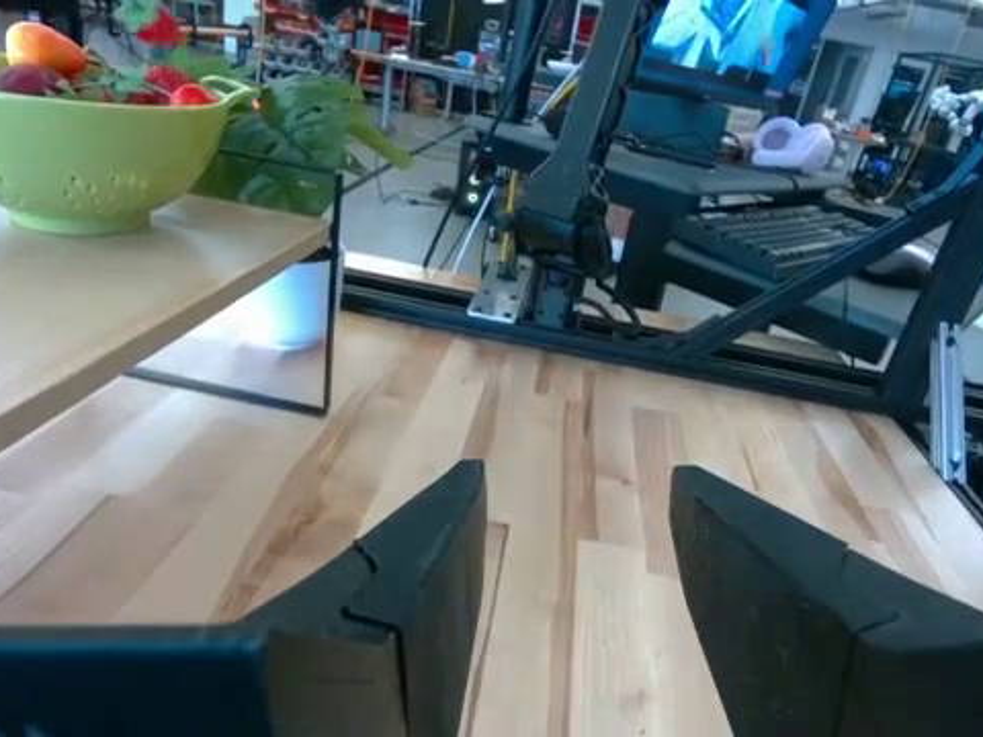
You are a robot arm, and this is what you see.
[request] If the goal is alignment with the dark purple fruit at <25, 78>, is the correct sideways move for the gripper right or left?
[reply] left
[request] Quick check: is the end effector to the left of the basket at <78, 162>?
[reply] no
